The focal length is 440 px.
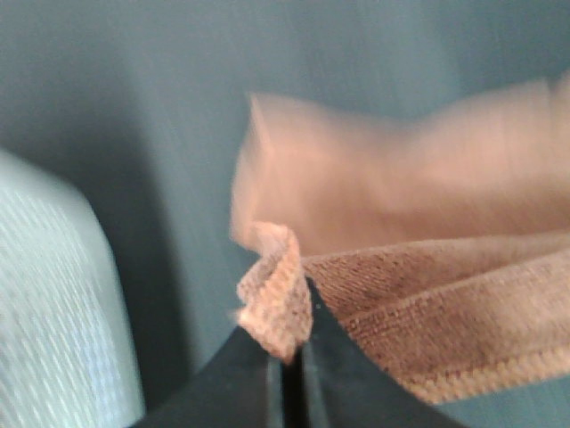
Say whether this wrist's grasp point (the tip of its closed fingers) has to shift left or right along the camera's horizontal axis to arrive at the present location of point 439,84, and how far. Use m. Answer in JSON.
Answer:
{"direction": "right", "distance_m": 0.113}

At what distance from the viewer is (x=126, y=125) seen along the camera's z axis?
33.1cm

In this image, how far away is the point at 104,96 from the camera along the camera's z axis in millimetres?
336

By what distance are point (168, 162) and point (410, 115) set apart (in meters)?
0.178

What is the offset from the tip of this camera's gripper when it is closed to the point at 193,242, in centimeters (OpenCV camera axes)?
(-6.4, 0.3, 19.3)

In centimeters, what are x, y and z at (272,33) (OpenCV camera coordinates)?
(-0.8, -12.3, 33.6)

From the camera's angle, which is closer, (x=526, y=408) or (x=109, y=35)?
(x=526, y=408)

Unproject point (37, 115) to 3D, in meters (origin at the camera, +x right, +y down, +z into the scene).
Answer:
(-0.187, -0.060, 0.338)

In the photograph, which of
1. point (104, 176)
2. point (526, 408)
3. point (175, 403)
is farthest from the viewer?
point (104, 176)

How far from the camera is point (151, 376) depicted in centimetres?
30.2

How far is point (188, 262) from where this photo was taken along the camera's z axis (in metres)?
0.312

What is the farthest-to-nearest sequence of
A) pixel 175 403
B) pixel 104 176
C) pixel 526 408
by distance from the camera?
pixel 104 176 > pixel 526 408 > pixel 175 403

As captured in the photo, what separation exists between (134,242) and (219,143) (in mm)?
94

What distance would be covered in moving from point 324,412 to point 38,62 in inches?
14.49

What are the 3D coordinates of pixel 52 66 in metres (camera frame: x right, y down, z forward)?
(-0.178, -0.099, 0.343)

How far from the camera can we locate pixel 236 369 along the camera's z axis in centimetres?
7.5

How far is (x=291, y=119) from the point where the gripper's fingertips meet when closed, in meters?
0.213

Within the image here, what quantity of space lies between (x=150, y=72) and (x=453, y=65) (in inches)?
8.84

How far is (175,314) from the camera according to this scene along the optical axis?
0.307 metres

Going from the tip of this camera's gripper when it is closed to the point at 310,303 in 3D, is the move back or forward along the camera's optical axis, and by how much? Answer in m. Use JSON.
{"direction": "back", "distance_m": 0.021}

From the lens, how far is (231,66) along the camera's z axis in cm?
33.4

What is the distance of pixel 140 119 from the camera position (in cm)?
33.1

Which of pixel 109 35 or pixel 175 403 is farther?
pixel 109 35

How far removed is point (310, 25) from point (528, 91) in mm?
163

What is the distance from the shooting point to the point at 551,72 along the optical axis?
0.313m

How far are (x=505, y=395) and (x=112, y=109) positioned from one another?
1.097 feet

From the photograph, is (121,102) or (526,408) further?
(121,102)
